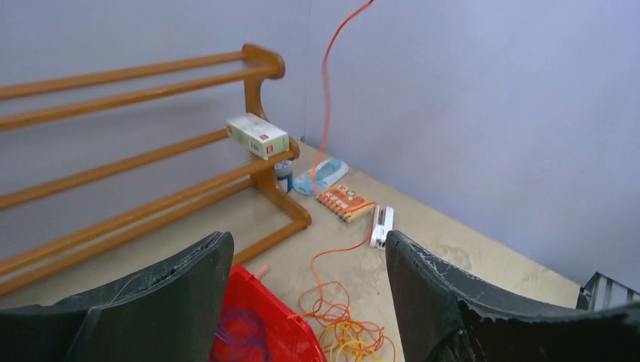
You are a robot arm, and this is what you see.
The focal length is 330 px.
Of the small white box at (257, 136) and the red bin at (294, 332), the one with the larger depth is the small white box.
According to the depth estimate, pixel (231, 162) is 66.4 cm from the camera.
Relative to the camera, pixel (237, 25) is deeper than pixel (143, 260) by 8.3 cm.
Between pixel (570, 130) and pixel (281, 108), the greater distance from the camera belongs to pixel (281, 108).
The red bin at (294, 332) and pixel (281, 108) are 57.2 cm apart.
